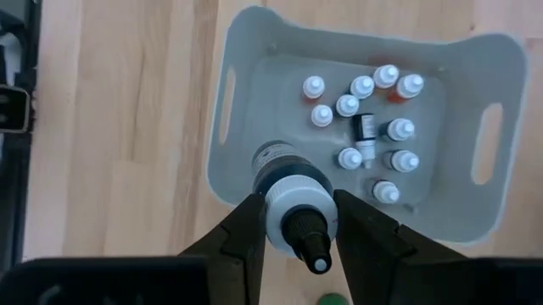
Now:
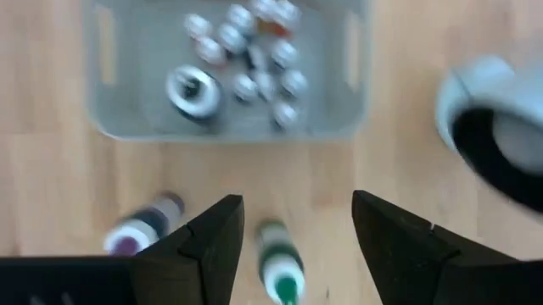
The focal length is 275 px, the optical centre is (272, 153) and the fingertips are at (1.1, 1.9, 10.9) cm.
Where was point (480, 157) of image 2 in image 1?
out of view
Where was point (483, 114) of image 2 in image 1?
out of view
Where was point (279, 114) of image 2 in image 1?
[381, 191]
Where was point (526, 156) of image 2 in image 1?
out of view
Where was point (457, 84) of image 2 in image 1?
out of view
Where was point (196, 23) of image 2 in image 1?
[313, 84]
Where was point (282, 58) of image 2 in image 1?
[395, 132]
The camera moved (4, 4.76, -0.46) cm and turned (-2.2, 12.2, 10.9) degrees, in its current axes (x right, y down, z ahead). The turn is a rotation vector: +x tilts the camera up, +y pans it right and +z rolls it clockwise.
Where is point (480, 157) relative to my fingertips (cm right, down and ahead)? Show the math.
Same point in image 1: out of view, so can't triangulate
Depth ≈ 23.2 cm
Right of the camera ≈ 17.7 cm
Down from the camera ≈ 0.3 cm
From the fingertips = (right, down, depth) − fingertips = (17.7, 0.3, 23.2) − (1.1, 1.9, 10.9) = (16.6, -1.6, 12.3) cm
Between the fingers? no
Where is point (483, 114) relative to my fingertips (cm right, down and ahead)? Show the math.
Same point in image 1: out of view, so can't triangulate
Depth ≈ 20.2 cm
Right of the camera = (x − centre x) × depth / focal length = (483 − 272) × 20.2 / 275 = 15.5 cm
Down from the camera = (y − centre y) × depth / focal length = (114 − 153) × 20.2 / 275 = -2.9 cm
From the fingertips = (right, down, depth) − fingertips = (15.5, -2.9, 20.2) − (1.1, 1.9, 10.9) = (14.4, -4.8, 9.3) cm
Between the fingers? no
